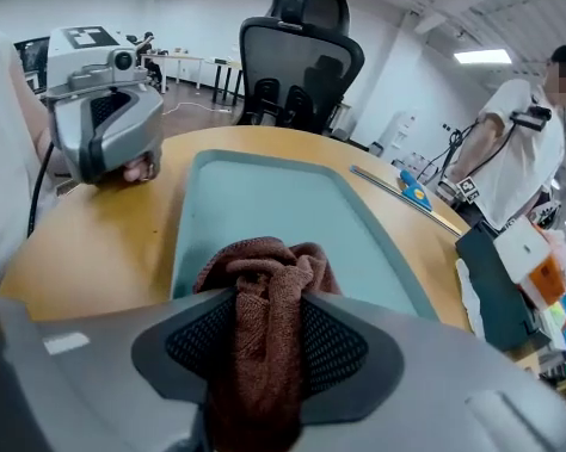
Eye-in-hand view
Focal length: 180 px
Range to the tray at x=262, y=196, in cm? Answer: about 22.0 cm
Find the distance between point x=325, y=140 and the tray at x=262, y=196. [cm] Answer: about 37.5 cm
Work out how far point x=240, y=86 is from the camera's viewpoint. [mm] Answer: about 3048 mm
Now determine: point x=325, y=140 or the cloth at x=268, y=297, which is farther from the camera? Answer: point x=325, y=140
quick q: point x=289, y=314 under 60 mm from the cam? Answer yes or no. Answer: no
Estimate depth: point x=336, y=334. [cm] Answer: about 6.6 cm
